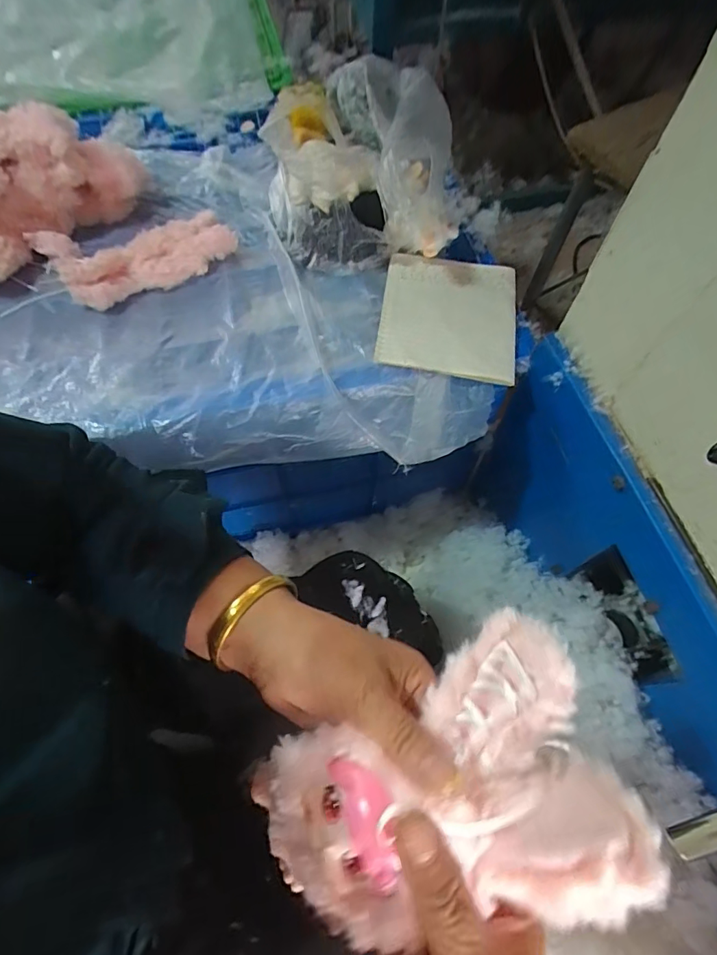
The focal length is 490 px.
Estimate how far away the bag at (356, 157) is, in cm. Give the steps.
Edge pixels: (361, 56), (361, 268)
Real span ≈ 29.0 cm
Span in pixels = 268 − 56 = 212 px
Distance = focal length × real span / span in pixels = 490 × 29.0 / 212 = 67.0 cm
